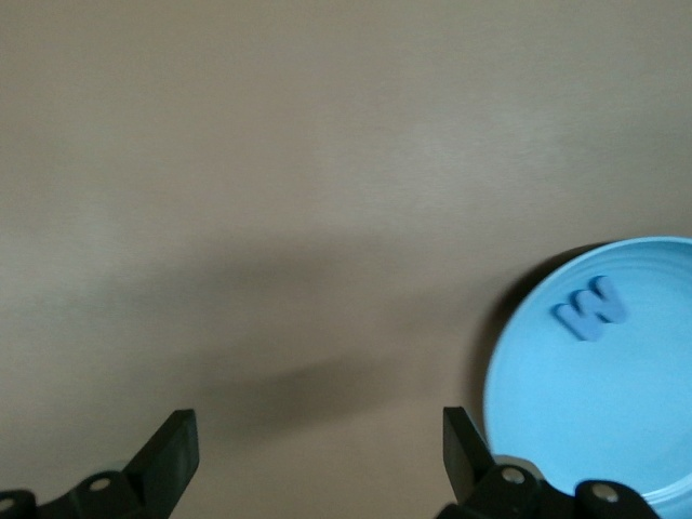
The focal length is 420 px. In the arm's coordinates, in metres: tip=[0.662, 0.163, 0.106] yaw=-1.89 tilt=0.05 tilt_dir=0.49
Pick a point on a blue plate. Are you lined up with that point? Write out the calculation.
Blue plate: at (589, 378)
Spot straight below the gripper: (336, 338)
Offset right in the picture ≈ 0.165 m
Offset up in the picture ≈ -0.027 m
Picture right, in the arm's axes = (cos(yaw), sin(yaw)) = (cos(-1.89), sin(-1.89)) = (-0.314, -0.949)
Picture up, in the arm's axes = (-sin(yaw), cos(yaw)) = (0.949, -0.314)
Move = offset right × picture right + offset up × picture up = 0.165 × (-0.314, -0.949) + (-0.027) × (0.949, -0.314) = (-0.077, -0.148) m
Target = tip + move = (0.662, 0.163) + (-0.077, -0.148) = (0.585, 0.015) m
Length of the move = √((-0.077)² + (-0.148)²) = 0.167 m
Lined up (within 0.02 m)? 0.167 ≥ 0.02, so no
